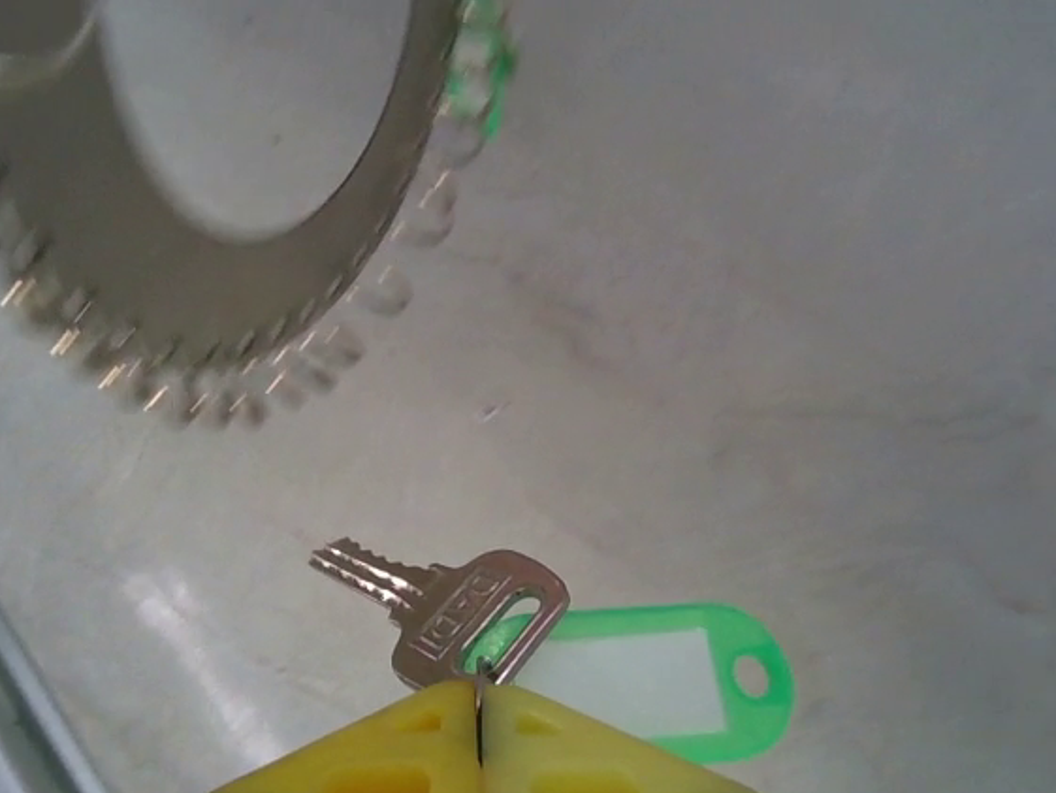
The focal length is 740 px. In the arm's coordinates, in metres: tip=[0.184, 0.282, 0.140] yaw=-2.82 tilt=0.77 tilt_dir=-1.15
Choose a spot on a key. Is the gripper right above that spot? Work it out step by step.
Key: pixel (447, 605)
Going straight down, the gripper lands at: (518, 700)
Error right in the image: about -0.004 m
Error up in the image: about 0.016 m
Image right, in the arm's axes = (cos(yaw), sin(yaw)) = (cos(-2.82), sin(-2.82)) = (-0.949, -0.316)
Image up, in the arm's axes = (-sin(yaw), cos(yaw)) = (0.316, -0.949)
Move = error right * image right + error up * image up = -0.004 * (-0.949, -0.316) + 0.016 * (0.316, -0.949) = (0.009, -0.014) m
New position = tip + move = (0.184, 0.282) + (0.009, -0.014) = (0.193, 0.268) m
Distance to move = sqrt(0.009^2 + (-0.014)^2) = 0.017 m
Lined up (within 0.02 m)? 0.017 < 0.02, so yes
